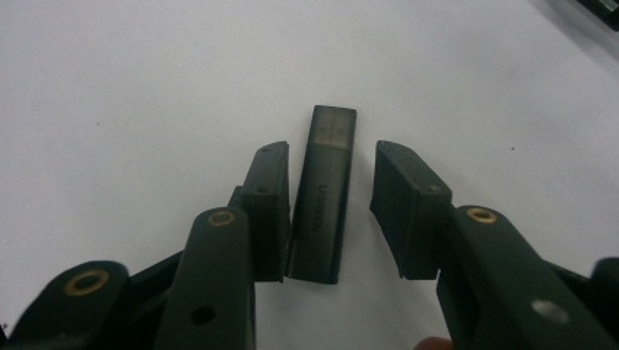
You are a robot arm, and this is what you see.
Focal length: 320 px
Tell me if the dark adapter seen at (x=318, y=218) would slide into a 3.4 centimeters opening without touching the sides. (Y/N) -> Y
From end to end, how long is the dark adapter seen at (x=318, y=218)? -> 6.0 centimeters or so.
